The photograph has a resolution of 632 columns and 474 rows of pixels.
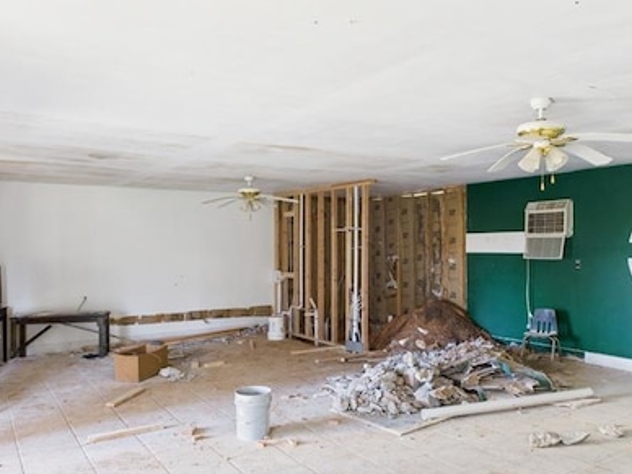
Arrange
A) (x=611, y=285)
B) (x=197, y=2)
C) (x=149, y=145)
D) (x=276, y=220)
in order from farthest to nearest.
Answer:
(x=276, y=220) → (x=611, y=285) → (x=149, y=145) → (x=197, y=2)

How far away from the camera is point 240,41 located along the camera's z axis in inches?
110

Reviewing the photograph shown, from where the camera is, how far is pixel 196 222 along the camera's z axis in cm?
947

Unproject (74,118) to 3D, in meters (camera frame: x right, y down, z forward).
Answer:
(-1.81, -0.89, 4.37)

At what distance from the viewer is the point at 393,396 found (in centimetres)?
493

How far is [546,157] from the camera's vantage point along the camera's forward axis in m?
3.83

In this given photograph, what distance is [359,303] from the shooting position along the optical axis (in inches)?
312

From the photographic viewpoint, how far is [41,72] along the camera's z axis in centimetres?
331

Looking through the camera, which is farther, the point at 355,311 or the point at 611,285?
the point at 355,311

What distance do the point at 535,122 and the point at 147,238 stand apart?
6.82 m

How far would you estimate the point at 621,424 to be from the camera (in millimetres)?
4465

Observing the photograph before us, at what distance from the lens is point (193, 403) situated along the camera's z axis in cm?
530

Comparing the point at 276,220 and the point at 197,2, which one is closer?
the point at 197,2

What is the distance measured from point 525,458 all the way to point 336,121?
287 cm

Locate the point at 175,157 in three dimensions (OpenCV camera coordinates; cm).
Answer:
(-148, -83, 605)

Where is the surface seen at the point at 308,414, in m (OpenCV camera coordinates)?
(-0.06, 1.61, 4.91)

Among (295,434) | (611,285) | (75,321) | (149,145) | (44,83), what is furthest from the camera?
(75,321)

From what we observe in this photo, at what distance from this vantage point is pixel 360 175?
24.2 ft

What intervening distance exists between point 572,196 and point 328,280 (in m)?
3.94

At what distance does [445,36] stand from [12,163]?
5.55m

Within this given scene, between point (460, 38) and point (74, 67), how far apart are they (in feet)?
6.87

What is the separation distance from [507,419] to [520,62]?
3093 mm

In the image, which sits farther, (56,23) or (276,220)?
(276,220)
